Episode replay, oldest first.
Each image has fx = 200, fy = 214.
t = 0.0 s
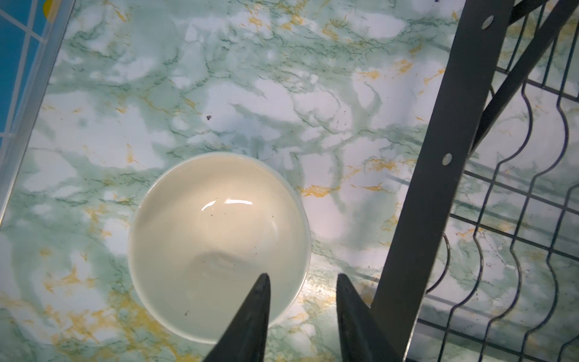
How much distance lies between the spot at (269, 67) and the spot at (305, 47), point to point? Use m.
0.038 m.
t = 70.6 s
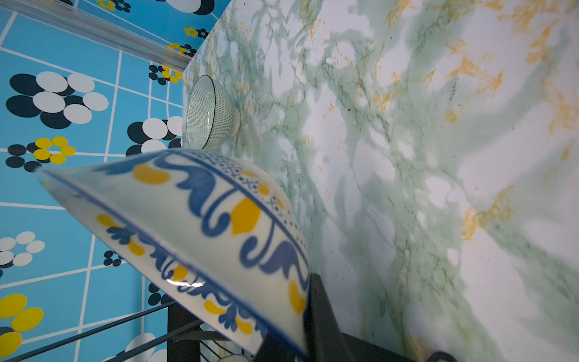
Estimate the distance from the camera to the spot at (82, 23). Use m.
0.449 m.
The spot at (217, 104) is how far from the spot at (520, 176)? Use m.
0.316 m.
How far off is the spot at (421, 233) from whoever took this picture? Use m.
0.153 m.
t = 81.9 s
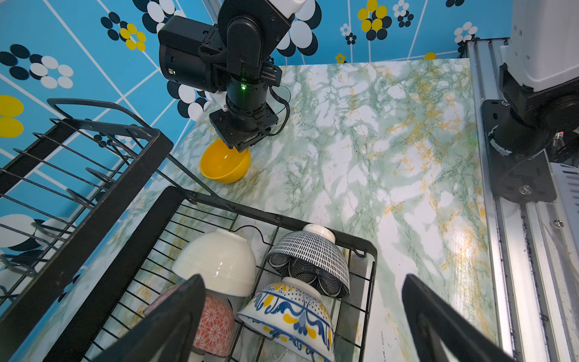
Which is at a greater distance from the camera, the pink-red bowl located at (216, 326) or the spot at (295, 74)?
The spot at (295, 74).
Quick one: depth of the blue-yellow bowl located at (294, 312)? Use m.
0.200 m.
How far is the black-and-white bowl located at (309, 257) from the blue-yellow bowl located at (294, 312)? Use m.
0.051 m.
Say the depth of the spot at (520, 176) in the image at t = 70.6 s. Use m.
0.120 m.
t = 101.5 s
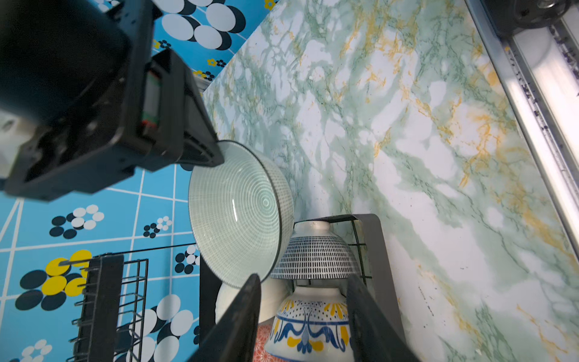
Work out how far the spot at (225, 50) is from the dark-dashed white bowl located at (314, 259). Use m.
0.699 m.
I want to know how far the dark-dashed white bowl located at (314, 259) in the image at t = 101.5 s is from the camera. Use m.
0.210 m.
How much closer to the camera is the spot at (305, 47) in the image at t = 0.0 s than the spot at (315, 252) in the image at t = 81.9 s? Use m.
0.037 m.
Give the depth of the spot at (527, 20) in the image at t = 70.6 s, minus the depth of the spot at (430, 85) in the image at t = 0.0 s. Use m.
-0.074 m.
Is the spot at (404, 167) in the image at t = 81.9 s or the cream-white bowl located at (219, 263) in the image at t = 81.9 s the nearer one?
The cream-white bowl located at (219, 263) in the image at t = 81.9 s.
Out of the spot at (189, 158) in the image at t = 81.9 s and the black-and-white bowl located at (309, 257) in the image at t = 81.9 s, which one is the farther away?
The spot at (189, 158) in the image at t = 81.9 s.
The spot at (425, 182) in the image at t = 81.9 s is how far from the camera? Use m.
0.353 m.
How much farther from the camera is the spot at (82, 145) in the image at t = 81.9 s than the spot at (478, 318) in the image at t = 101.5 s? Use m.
0.246 m.
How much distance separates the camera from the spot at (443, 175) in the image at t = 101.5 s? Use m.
0.225 m.
